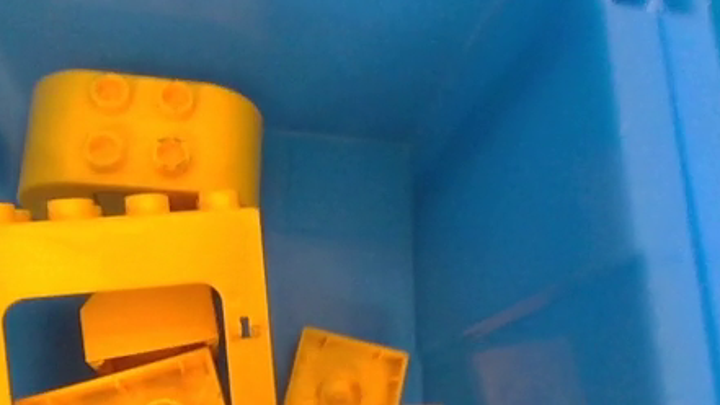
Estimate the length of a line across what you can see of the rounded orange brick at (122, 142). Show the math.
Real span ≈ 5.8 cm
Edge pixels: (25, 142), (260, 142)
Span in pixels = 260 - 25 = 235 px
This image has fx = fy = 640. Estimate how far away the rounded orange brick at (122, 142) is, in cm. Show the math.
Depth = focal length * real span / span in pixels = 640 * 5.8 / 235 = 15.8 cm
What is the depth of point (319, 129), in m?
0.194
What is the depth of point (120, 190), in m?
0.155
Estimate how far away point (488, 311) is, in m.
0.150
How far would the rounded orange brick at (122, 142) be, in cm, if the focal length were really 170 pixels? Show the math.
Depth = focal length * real span / span in pixels = 170 * 5.8 / 235 = 4.2 cm
